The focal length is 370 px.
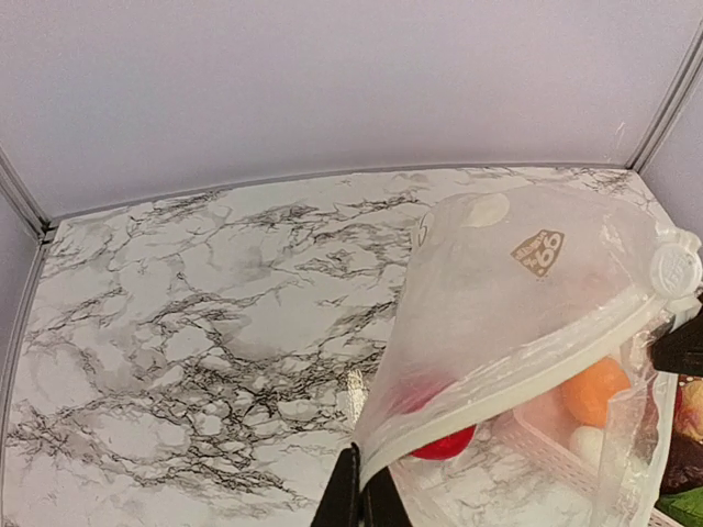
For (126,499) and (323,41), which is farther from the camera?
(323,41)

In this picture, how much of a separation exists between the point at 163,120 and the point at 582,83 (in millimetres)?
648

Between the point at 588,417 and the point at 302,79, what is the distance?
1.679ft

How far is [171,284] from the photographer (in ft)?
1.378

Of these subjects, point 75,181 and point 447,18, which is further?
point 75,181

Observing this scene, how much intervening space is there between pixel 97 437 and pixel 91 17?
48.5 centimetres

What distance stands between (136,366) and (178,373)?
5.5 cm

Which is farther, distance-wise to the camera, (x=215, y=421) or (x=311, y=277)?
(x=311, y=277)

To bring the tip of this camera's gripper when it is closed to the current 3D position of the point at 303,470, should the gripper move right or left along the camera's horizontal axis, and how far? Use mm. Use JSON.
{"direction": "left", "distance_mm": 52}

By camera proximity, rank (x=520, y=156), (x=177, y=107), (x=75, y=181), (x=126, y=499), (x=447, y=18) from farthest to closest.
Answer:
(x=520, y=156) → (x=75, y=181) → (x=177, y=107) → (x=447, y=18) → (x=126, y=499)

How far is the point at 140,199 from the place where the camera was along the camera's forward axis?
51.6 cm

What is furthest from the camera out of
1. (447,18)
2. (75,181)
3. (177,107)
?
(75,181)

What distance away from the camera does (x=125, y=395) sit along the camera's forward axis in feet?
1.102

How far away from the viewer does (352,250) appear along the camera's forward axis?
0.460 metres

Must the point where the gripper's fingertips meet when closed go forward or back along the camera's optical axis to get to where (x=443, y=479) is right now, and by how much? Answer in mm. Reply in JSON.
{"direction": "forward", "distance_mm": 216}

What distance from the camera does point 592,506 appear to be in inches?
11.05

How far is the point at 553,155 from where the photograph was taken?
0.602 m

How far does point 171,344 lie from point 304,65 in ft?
1.225

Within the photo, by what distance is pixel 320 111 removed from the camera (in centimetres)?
47.9

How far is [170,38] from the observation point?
34.9 cm

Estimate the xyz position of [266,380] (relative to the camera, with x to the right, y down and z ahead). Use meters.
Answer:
(-0.094, 0.112, 0.361)

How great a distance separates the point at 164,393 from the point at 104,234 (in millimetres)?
279

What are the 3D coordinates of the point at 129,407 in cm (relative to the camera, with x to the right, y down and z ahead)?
(-24.7, 14.7, 32.9)

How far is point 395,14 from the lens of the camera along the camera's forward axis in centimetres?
38.0

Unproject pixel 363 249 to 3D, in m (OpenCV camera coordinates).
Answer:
(0.006, -0.026, 0.462)

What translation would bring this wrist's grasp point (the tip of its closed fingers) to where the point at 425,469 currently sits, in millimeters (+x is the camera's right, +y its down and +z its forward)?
(63, 135, 222)

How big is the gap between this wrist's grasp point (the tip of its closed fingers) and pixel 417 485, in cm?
26.5
